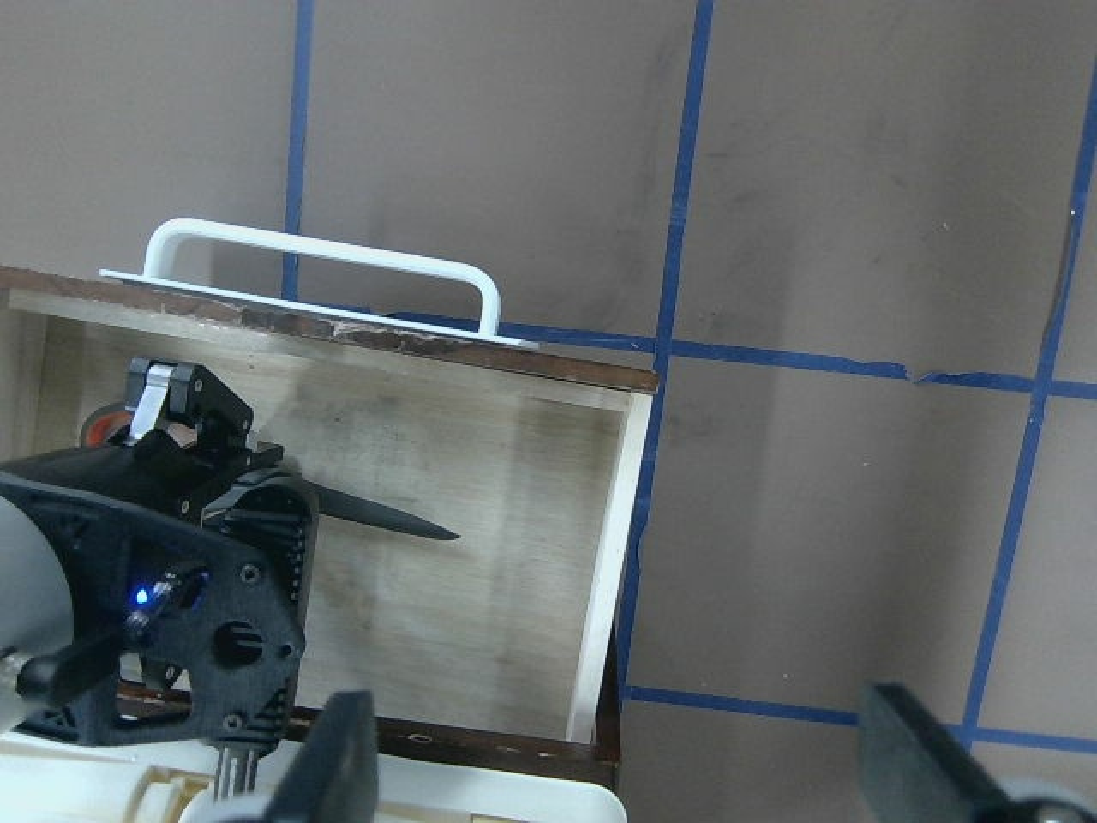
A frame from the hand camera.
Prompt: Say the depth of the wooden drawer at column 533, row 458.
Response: approximately 39.9 cm

